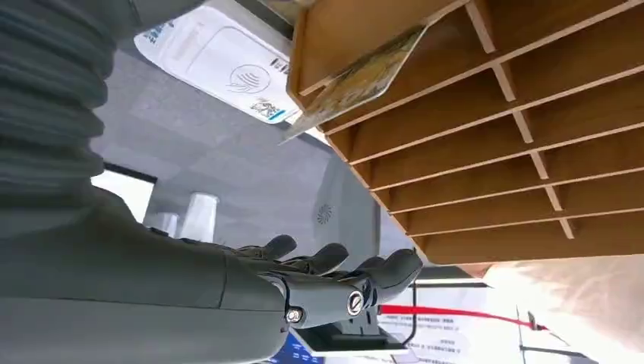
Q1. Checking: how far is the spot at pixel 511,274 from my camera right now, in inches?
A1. 19.8 in

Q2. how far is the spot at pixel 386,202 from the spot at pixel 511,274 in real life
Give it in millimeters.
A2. 370 mm

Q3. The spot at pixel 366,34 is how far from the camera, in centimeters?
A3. 17.9 cm

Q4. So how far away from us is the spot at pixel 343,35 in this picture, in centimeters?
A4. 19.1 cm

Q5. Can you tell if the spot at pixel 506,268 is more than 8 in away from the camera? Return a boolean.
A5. True

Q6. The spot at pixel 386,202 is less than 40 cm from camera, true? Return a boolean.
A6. True

